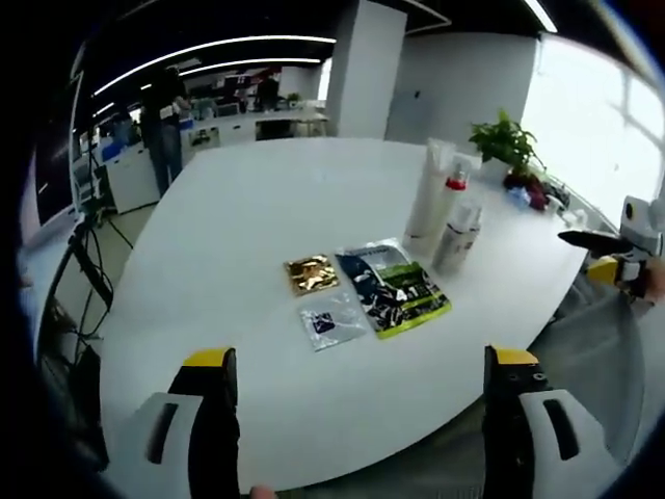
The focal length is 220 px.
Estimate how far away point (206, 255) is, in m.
0.292
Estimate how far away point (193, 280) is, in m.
0.252
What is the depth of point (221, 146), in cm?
170.1
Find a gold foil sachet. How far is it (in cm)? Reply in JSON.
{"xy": [313, 274], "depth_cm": 29.4}
